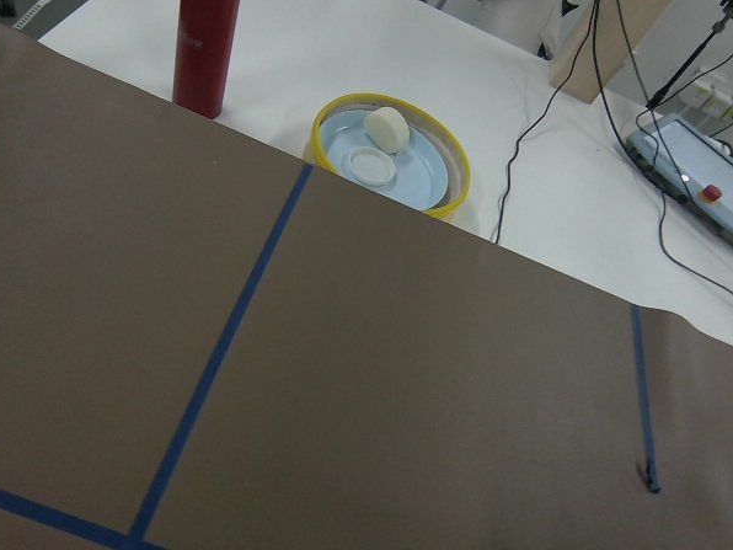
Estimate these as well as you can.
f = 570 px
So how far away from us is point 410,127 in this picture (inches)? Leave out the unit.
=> 31.8
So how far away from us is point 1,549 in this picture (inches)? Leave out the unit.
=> 13.4
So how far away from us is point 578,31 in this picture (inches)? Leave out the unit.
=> 41.8
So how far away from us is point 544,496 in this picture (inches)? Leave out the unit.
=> 18.8
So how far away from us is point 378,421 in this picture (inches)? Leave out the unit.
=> 18.5
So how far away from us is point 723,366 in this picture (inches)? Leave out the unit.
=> 25.3
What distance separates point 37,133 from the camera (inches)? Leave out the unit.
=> 20.7
